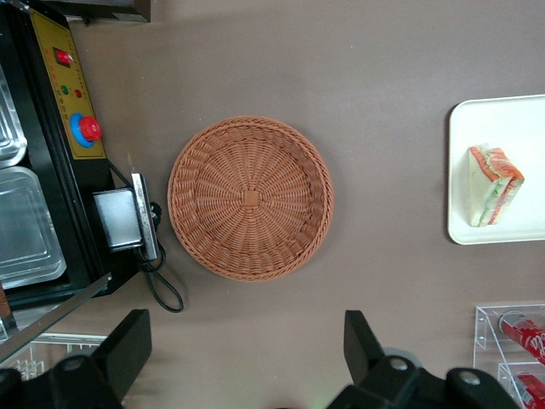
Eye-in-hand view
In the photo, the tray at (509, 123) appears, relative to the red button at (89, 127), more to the right.
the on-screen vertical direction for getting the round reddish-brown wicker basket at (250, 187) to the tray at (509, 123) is up
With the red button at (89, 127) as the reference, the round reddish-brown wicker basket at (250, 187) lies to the right in the picture.
